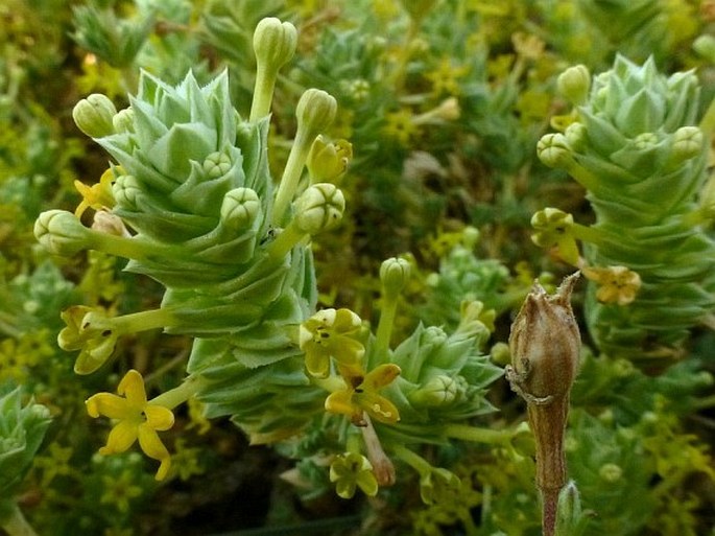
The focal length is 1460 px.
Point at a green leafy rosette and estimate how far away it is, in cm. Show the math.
Pixel: (641, 201)
Edges: (620, 56), (662, 355)
Span in pixels = √((662 − 620)² + (355 − 56)²) = 302 px
Physical span ≈ 2.5 cm
Distance = focal length × physical span / span in pixels = 1460 × 2.5 / 302 = 12.1 cm
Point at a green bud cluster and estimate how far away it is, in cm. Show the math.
Pixel: (211, 235)
Edges: (189, 72), (252, 439)
Span in pixels = √((252 − 189)² + (439 − 72)²) = 372 px
Physical span ≈ 2.7 cm
Distance = focal length × physical span / span in pixels = 1460 × 2.7 / 372 = 10.6 cm
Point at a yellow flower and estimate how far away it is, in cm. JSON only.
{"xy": [134, 420], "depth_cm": 10.6}
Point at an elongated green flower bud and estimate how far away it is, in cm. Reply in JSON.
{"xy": [270, 60], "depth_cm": 11.2}
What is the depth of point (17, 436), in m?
0.117
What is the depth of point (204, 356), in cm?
11.2
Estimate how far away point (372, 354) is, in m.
0.117
